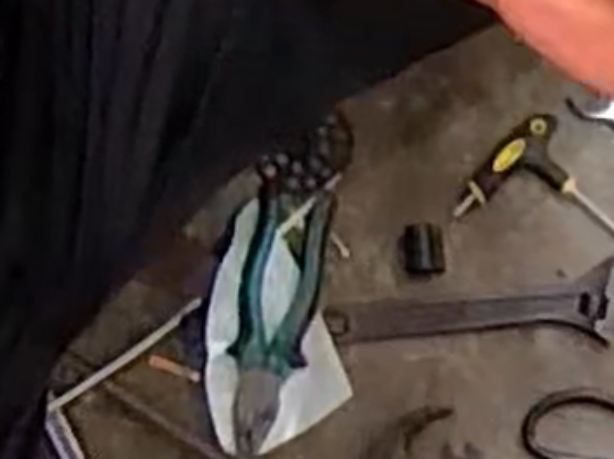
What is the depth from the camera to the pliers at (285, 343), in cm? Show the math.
Opposite edges: (294, 191), (250, 458)
Physical size across the line of sight ≈ 19.0 cm
Size in pixels = √((294 − 250)² + (458 − 191)²) = 271 px
Focal length ≈ 1320 px
Depth = focal length × physical size ÷ size in pixels = 1320 × 19.0 ÷ 271 = 92.5 cm
